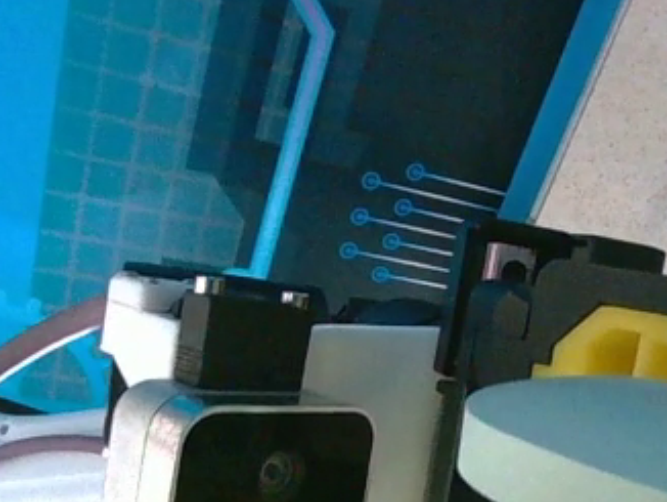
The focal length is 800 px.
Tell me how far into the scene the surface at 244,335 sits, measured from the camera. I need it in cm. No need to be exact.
14 centimeters
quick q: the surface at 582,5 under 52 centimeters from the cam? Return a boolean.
False
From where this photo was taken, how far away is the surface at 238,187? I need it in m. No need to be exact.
0.74 meters
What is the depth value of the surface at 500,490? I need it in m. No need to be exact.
0.08 meters
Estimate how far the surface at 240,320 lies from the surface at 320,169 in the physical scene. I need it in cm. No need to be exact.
62 centimeters
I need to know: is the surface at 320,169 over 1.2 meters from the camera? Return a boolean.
False
